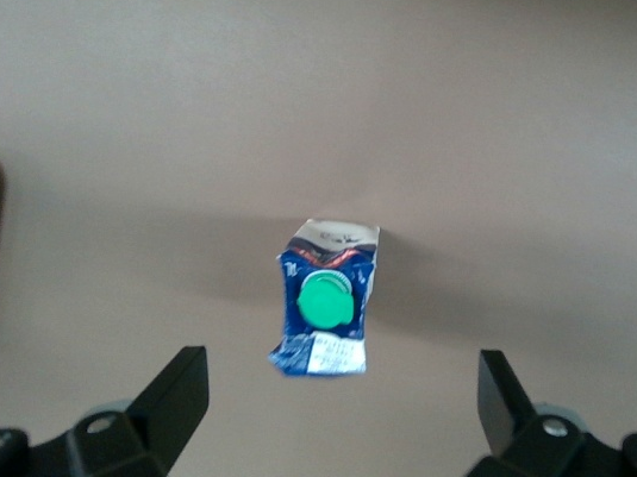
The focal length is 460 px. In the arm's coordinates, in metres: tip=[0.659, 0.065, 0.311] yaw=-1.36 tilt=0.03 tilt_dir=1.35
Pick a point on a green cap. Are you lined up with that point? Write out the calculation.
Green cap: at (325, 301)
Where the gripper would land: (372, 216)
Error right in the picture ~ -0.026 m
Error up in the picture ~ -0.025 m
Picture right, in the arm's axes = (cos(yaw), sin(yaw)) = (cos(-1.36), sin(-1.36)) = (0.209, -0.978)
Picture up, in the arm's axes = (-sin(yaw), cos(yaw)) = (0.978, 0.209)
Move = error right * picture right + error up * picture up = -0.026 * (0.209, -0.978) + (-0.025) * (0.978, 0.209) = (-0.030, 0.020) m
New position = tip + move = (0.659, 0.065) + (-0.030, 0.020) = (0.629, 0.085) m
Length of the move = sqrt((-0.030)**2 + 0.020**2) = 0.036 m
Lined up (within 0.02 m)? 0.036 >= 0.02, so no
